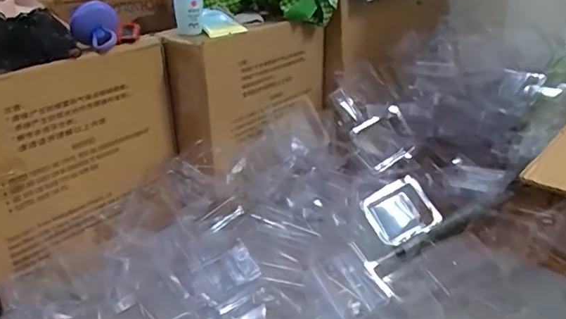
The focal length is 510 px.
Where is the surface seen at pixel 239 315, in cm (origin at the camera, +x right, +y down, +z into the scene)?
(-4.8, 17.0, 56.5)

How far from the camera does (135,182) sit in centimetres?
68.9

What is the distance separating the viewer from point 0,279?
1.845 feet

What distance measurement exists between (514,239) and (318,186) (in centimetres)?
26.8

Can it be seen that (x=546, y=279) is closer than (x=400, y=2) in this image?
Yes

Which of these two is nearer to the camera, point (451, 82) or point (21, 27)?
point (21, 27)

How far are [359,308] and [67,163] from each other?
0.382m

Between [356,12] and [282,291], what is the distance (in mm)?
494

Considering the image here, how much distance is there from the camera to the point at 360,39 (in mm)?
885

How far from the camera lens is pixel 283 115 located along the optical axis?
0.820 meters

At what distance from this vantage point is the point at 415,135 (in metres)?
0.808

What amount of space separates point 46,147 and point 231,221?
0.238 m

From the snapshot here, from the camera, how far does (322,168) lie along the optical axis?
737 millimetres

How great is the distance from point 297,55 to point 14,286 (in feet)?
1.683

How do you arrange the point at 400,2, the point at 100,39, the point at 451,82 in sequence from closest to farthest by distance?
the point at 100,39 → the point at 451,82 → the point at 400,2

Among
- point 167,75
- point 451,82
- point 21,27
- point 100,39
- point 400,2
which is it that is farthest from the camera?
point 400,2

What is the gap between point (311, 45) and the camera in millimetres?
834

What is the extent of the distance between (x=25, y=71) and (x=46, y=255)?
0.223 meters

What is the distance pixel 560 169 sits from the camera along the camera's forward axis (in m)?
0.493

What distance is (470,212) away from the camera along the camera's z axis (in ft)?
2.356

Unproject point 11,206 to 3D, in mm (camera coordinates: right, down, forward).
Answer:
(-306, 53, 558)

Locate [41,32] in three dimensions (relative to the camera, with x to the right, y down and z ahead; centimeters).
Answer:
(-27.8, -14.6, 56.2)
